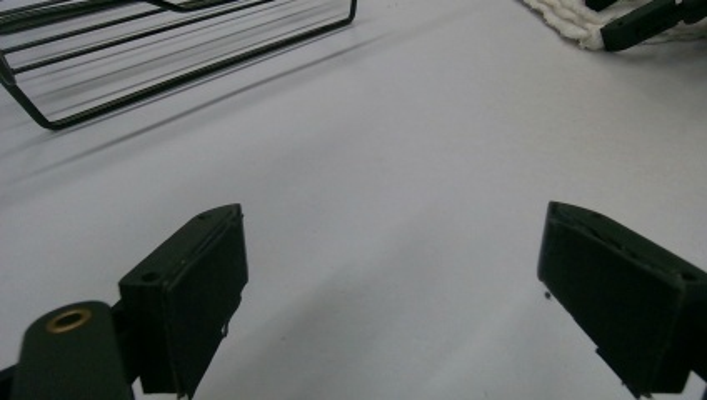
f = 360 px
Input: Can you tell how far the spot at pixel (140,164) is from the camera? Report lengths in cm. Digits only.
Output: 17.3
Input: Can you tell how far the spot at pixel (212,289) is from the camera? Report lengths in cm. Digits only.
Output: 7.5
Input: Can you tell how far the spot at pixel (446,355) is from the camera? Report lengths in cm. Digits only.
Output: 13.0
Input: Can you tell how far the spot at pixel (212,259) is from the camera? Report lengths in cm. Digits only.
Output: 7.5
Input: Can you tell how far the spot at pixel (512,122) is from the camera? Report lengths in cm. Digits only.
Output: 20.9
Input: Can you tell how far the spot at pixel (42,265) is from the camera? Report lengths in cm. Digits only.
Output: 14.0
